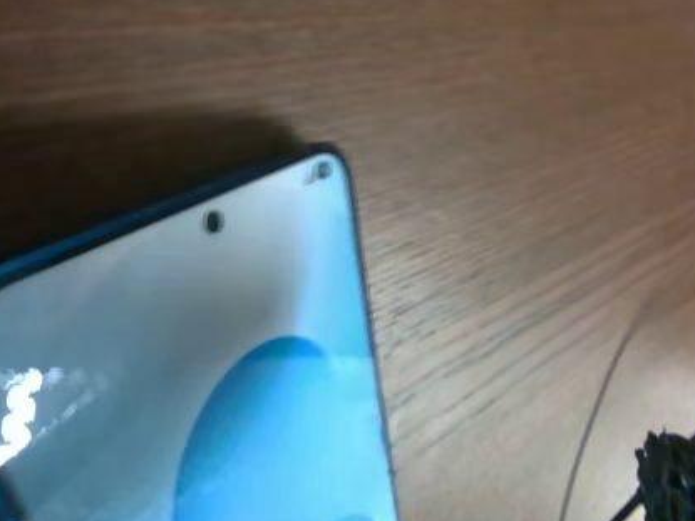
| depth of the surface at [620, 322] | 9.0 in |
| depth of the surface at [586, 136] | 7.0 in |
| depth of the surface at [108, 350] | 3.2 in |
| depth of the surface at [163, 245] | 3.4 in |
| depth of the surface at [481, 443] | 7.0 in |
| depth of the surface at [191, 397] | 3.6 in |
